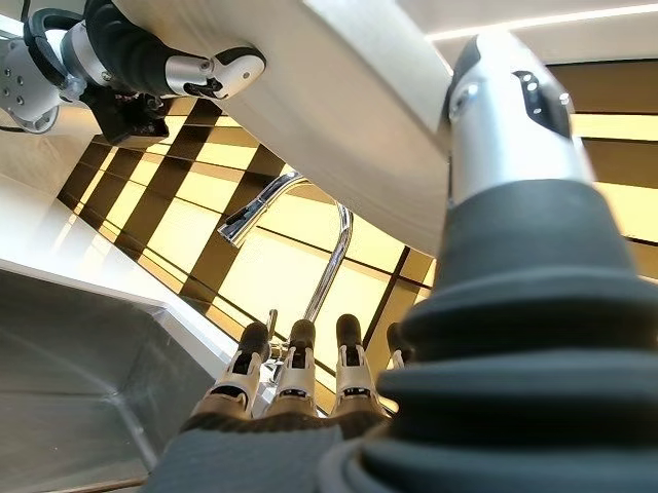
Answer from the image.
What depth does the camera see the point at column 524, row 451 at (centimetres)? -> Its depth is about 4.2 cm.
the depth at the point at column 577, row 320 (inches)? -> The point at column 577, row 320 sits about 1.8 in away.
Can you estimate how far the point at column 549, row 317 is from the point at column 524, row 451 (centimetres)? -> Around 1.9 cm.
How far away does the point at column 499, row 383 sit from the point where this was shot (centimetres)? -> Roughly 4.6 cm from the viewpoint.
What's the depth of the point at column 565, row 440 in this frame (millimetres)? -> I'd estimate 41 mm.
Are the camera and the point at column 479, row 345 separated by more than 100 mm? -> nope
